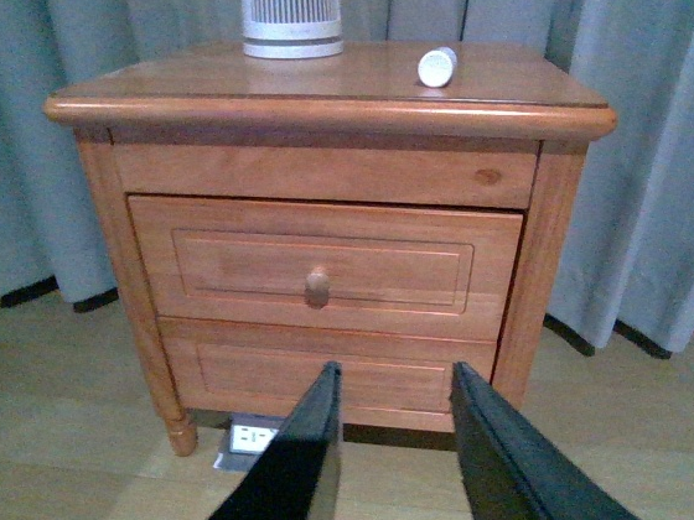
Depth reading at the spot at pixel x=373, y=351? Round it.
22 inches
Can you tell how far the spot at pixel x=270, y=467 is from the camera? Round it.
3 inches
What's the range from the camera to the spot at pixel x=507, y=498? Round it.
3 inches
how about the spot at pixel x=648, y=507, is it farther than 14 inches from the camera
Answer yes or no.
Yes
